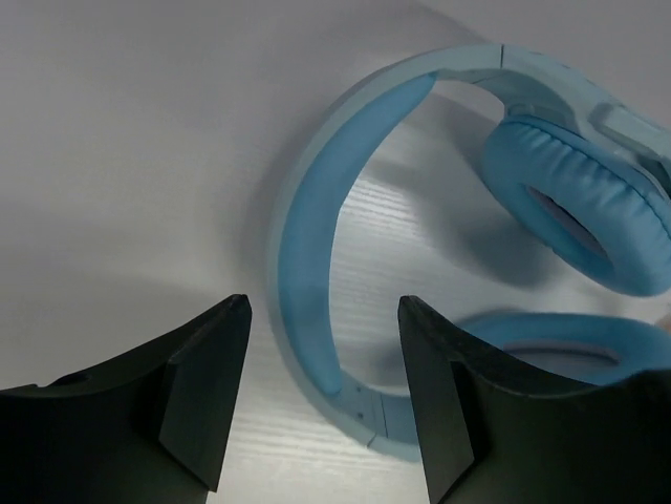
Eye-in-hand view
[request] How far ahead of the fingertips is the earcup @ <579, 196>, measured along the gripper's pointing direction?
[reply] 41 mm.
[request] How far ahead of the fingertips is the light blue over-ear headphones, measured along the gripper's pointing direction?
[reply] 48 mm.
[request] How far ahead of the fingertips is the curved headband, measured along the gripper's pointing direction?
[reply] 72 mm.
